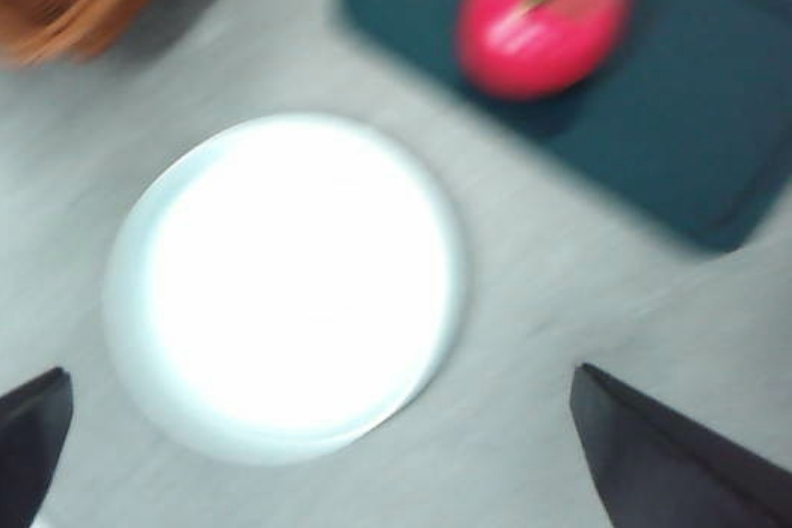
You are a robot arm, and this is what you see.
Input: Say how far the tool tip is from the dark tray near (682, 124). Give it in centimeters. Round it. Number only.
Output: 32
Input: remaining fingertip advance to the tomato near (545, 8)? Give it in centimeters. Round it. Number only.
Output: 24
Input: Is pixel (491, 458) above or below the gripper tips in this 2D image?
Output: below
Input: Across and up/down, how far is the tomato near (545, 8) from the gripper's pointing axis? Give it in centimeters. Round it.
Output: 11 to the right, 5 up
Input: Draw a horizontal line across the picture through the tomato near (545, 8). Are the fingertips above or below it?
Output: below
